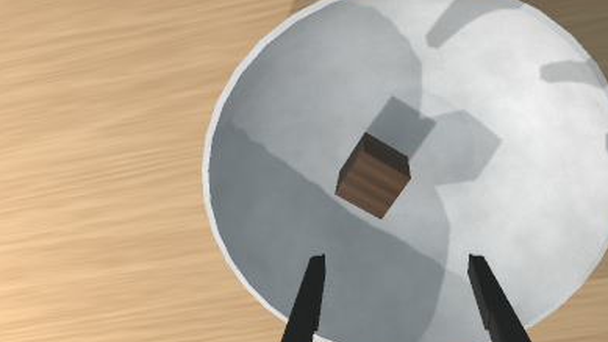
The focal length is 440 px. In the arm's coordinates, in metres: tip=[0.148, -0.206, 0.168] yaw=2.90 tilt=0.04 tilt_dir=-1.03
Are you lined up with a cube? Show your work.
Cube: at (372, 175)
Going straight down, the gripper lands at: (392, 180)
Offset right in the picture ≈ -0.011 m
Offset up in the picture ≈ 0.003 m
Picture right, in the arm's axes = (cos(yaw), sin(yaw)) = (cos(2.90), sin(2.90)) = (-0.971, 0.239)
Picture up, in the arm's axes = (-sin(yaw), cos(yaw)) = (-0.239, -0.971)
Move = offset right · picture right + offset up · picture up = -0.011 · (-0.971, 0.239) + 0.003 · (-0.239, -0.971) = (0.010, -0.006) m
New position = tip + move = (0.148, -0.206) + (0.010, -0.006) = (0.158, -0.212) m
Length of the move = √(0.010² + (-0.006)²) = 0.012 m
Lined up (within 0.02 m)? 0.012 < 0.02, so yes
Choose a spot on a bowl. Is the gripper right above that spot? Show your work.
Bowl: at (469, 144)
Going straight down, the gripper lands at: (392, 180)
Offset right in the picture ≈ 0.046 m
Offset up in the picture ≈ 0.009 m
Picture right, in the arm's axes = (cos(yaw), sin(yaw)) = (cos(2.90), sin(2.90)) = (-0.971, 0.239)
Picture up, in the arm's axes = (-sin(yaw), cos(yaw)) = (-0.239, -0.971)
Move = offset right · picture right + offset up · picture up = 0.046 · (-0.971, 0.239) + 0.009 · (-0.239, -0.971) = (-0.047, 0.002) m
New position = tip + move = (0.148, -0.206) + (-0.047, 0.002) = (0.101, -0.204) m
Length of the move = √((-0.047)² + 0.002²) = 0.047 m
Lined up (within 0.02 m)? 0.047 ≥ 0.02, so no
